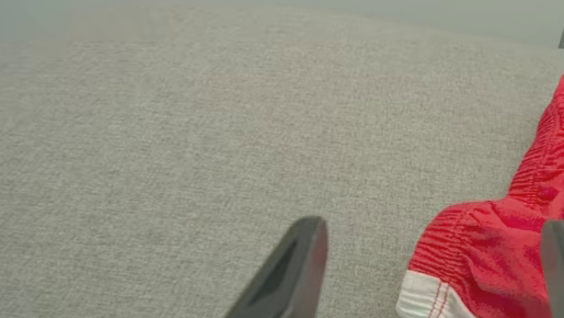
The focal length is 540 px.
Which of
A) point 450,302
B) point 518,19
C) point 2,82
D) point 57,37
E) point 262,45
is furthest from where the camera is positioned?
point 518,19

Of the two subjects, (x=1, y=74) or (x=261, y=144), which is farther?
(x=1, y=74)

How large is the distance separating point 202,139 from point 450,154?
0.14 metres

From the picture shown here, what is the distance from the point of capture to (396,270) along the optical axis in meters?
0.22

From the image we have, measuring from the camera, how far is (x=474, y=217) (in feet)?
0.58

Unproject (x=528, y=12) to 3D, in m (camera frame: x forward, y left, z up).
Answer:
(0.733, -0.351, 0.215)

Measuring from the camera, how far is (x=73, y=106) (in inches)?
13.46

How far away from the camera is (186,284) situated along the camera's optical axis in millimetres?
225

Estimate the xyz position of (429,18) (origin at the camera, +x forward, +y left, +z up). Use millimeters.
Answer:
(778, -216, 209)

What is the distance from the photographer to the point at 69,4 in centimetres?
94.1

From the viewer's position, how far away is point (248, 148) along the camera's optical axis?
0.30 m

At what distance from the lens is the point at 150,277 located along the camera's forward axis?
22.9cm

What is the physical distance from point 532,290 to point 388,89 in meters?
0.21

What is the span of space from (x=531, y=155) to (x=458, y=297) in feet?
0.39

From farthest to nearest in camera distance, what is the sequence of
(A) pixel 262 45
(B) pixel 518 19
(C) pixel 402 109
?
(B) pixel 518 19, (A) pixel 262 45, (C) pixel 402 109

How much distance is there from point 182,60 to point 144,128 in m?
0.09

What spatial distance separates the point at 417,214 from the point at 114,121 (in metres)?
0.18

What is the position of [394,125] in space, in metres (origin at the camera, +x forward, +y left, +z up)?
(0.313, -0.066, 0.020)

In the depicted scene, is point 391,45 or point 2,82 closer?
point 2,82

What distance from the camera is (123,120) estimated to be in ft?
1.07

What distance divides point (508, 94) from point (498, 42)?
119 mm

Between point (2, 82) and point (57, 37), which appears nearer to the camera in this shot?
point (2, 82)

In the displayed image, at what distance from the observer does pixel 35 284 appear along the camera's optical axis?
231 millimetres
